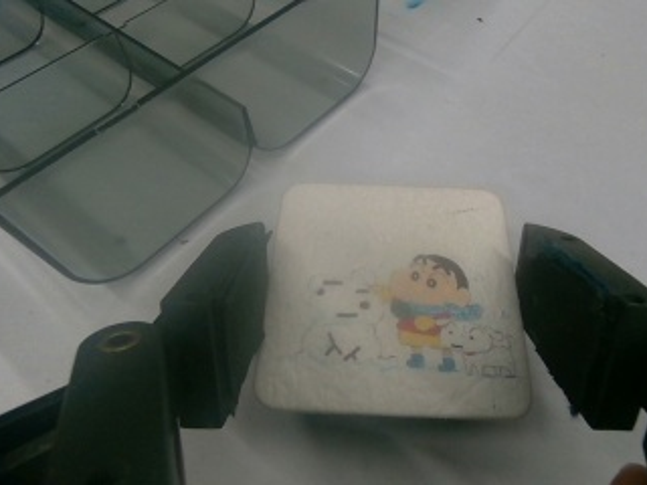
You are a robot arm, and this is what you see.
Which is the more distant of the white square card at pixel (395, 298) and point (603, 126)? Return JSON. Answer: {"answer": "point (603, 126)"}
